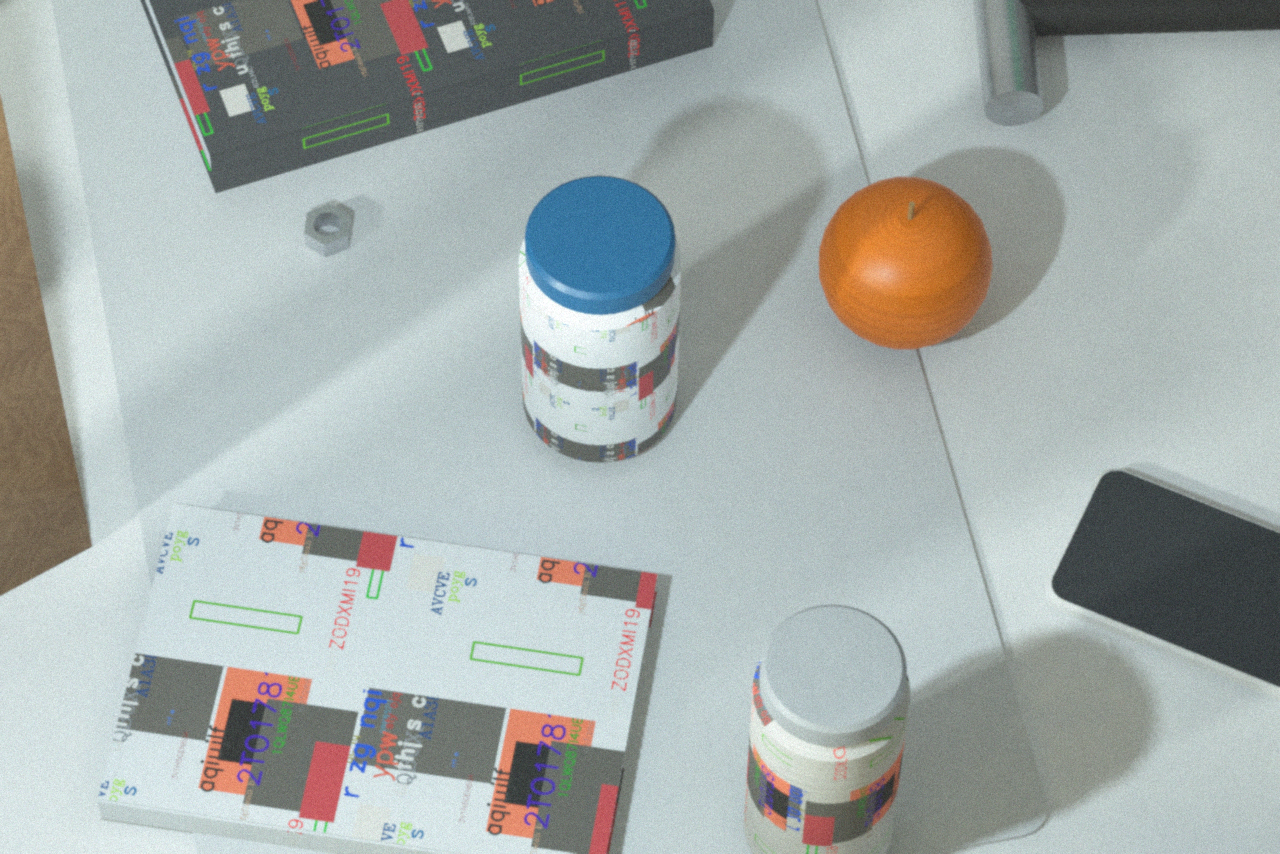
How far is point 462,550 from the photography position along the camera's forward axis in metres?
1.749

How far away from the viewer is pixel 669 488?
178.4 centimetres

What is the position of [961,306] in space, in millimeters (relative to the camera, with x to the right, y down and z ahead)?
(136, -51, 1782)

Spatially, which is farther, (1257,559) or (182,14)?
(182,14)

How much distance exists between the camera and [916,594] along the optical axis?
175.8 centimetres

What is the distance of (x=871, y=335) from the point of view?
70.51 inches

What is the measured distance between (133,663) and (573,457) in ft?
0.682

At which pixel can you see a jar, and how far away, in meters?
(826,735), 1.571 meters

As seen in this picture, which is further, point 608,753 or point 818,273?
point 818,273

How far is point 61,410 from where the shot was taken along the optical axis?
1.676m

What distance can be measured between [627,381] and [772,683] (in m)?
0.200

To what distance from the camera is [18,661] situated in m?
1.740

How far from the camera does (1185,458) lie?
1.797 metres

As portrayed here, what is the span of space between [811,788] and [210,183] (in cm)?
44.1

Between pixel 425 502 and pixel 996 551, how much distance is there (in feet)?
0.795

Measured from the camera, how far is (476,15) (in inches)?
74.05

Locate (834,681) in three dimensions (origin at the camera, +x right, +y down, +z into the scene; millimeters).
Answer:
(73, 96, 1579)
